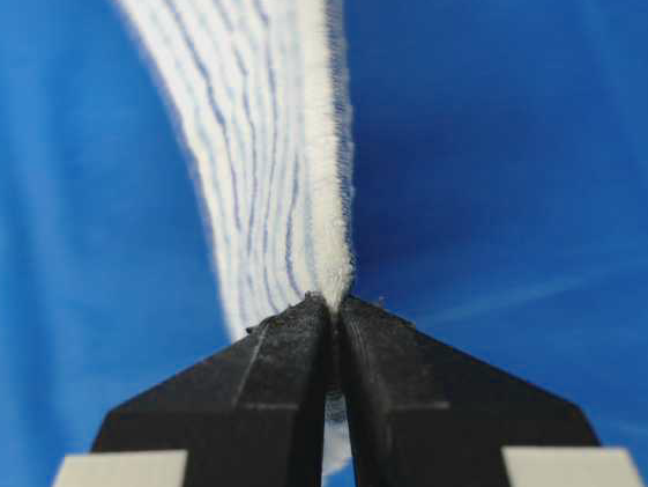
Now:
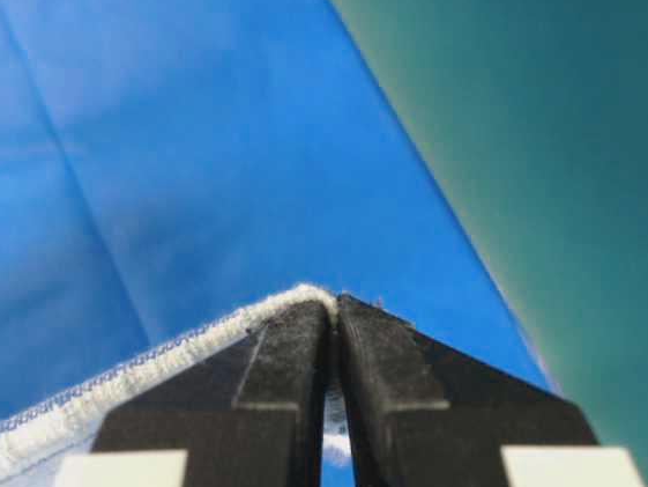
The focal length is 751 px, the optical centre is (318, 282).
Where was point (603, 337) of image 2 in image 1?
out of view
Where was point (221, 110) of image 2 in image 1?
out of view
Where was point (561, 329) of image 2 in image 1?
out of view
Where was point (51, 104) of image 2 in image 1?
out of view
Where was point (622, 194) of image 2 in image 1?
out of view
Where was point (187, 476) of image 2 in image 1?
on the gripper
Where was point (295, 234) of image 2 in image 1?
out of view
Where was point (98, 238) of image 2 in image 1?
out of view
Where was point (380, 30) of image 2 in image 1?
out of view
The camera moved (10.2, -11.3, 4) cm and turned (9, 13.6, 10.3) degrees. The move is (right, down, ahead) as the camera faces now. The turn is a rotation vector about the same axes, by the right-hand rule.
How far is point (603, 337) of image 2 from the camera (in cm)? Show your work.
Match in image 1: out of view, so can't triangulate
Depth by eye ≈ 36.2 cm
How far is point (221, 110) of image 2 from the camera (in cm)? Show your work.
Match in image 1: out of view, so can't triangulate
Depth by eye ≈ 40.6 cm
